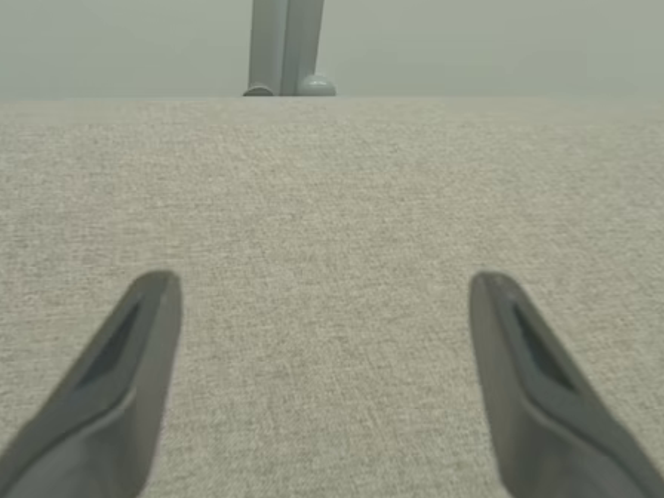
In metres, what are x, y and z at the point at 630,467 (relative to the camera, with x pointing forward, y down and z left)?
(0.077, 0.023, -0.031)

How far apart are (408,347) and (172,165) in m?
0.12

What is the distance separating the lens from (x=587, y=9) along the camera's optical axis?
75.3cm

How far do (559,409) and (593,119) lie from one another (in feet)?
1.05

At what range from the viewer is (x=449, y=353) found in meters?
0.21

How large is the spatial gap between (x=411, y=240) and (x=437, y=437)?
86 mm

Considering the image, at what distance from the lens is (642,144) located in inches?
14.04

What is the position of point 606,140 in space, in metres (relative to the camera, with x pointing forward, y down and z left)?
(0.354, -0.052, -0.131)

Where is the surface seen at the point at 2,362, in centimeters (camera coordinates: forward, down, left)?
(18.8, 3.0, 8.8)

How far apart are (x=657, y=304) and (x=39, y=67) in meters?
0.56

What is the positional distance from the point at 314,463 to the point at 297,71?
58.1cm

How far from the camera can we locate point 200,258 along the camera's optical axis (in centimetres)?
23.4

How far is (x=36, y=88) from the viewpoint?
64.0 cm

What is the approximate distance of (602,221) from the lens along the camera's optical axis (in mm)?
285

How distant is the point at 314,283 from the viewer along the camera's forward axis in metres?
0.23

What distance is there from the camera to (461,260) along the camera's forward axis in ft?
0.83

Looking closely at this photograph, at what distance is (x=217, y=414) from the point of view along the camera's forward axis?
185mm

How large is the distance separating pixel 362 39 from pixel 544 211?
46.9 centimetres
